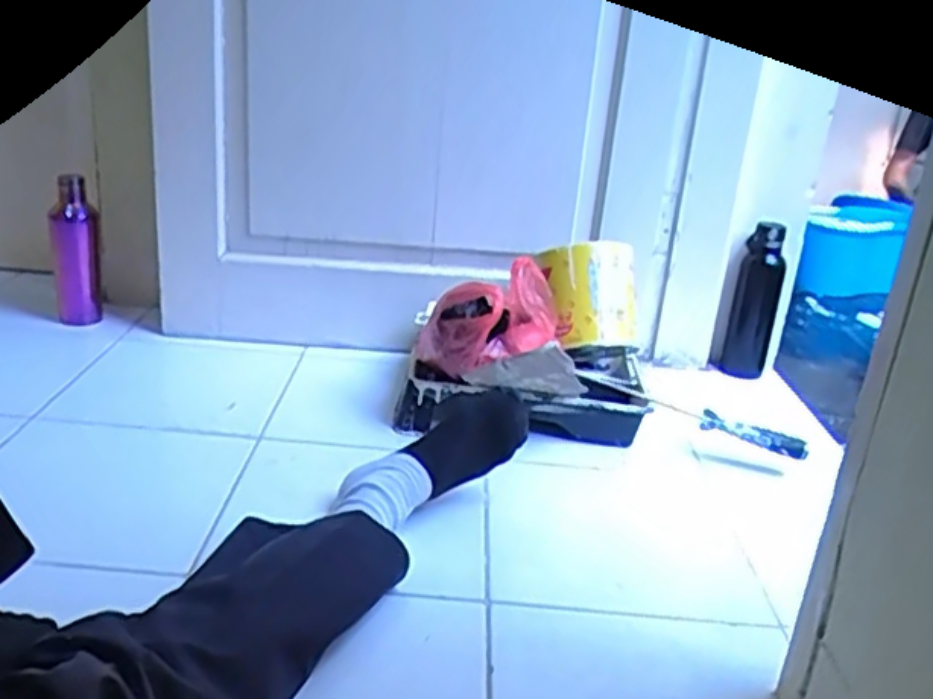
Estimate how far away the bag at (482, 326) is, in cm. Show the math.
Endpoints: (413, 353), (551, 290)
Actual size ≈ 20.1 cm
Apparent size = √((551 - 413)² + (353 - 290)²) = 152 px
Focal length ≈ 870 px
Distance from the camera = focal length · actual size / apparent size = 870 · 20.1 / 152 = 115.0 cm
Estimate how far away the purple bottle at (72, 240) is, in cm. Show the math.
Endpoints: (70, 173), (80, 325)
Actual size ≈ 24.4 cm
Apparent size = √((80 - 70)² + (325 - 173)²) = 152 px
Distance from the camera = focal length · actual size / apparent size = 870 · 24.4 / 152 = 139.7 cm
